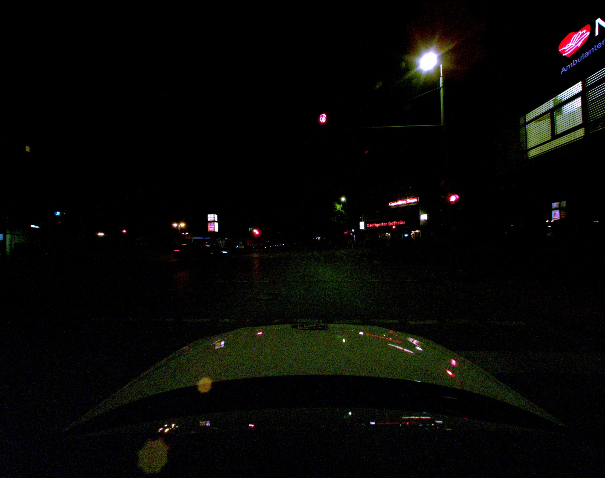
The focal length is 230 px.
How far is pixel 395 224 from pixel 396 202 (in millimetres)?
6566

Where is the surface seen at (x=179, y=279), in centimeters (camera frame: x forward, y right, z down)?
(919, -518, 169)

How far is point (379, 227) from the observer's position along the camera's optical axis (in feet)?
125

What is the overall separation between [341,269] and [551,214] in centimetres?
1325

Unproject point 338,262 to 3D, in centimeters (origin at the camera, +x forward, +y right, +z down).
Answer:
(1477, 206, 162)

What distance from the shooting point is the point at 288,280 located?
845 cm

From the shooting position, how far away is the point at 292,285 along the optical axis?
765cm

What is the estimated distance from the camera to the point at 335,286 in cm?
718

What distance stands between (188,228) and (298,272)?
81.7 feet

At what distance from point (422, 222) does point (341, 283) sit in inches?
1182

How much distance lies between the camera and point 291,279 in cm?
868

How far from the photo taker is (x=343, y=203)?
132 feet

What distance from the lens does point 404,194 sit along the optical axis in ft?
114

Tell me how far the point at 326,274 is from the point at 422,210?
28.7m

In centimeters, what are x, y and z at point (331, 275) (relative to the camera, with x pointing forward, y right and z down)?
(942, 103, 155)

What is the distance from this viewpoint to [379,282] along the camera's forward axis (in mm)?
7795

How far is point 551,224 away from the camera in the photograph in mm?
13453
